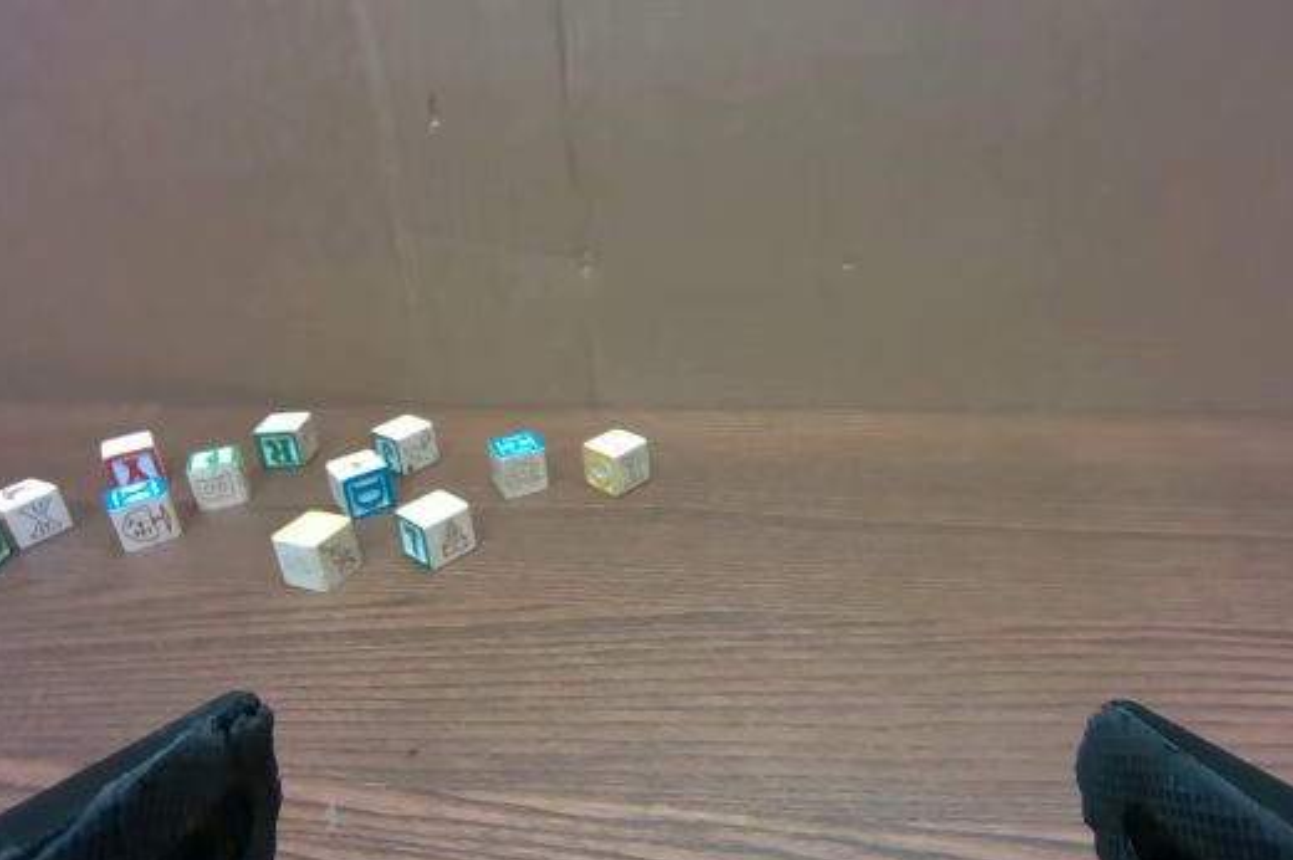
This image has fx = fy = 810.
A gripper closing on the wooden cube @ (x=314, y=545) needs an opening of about 41 mm.
